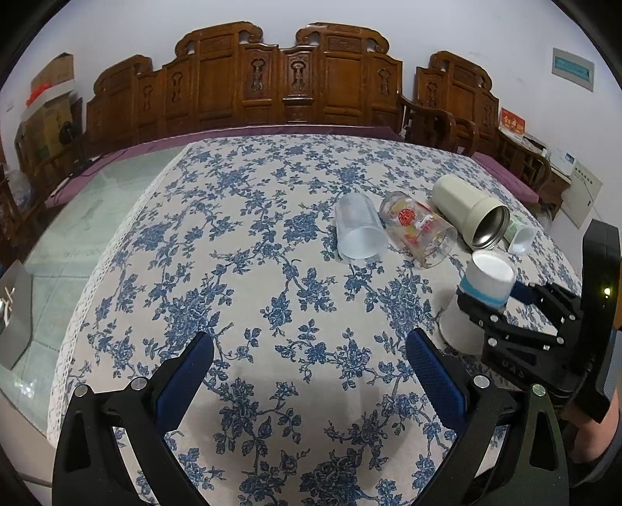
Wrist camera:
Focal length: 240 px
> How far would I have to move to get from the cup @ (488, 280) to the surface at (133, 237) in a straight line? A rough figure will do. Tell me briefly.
approx 46cm
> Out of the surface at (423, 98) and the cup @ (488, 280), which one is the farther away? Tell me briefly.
My answer is the surface at (423, 98).
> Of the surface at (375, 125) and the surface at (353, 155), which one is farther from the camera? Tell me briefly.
The surface at (375, 125), by depth.
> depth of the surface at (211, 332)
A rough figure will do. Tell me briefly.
It's roughly 21cm from the lens.
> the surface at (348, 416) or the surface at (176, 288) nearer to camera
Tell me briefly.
The surface at (348, 416), it seems.
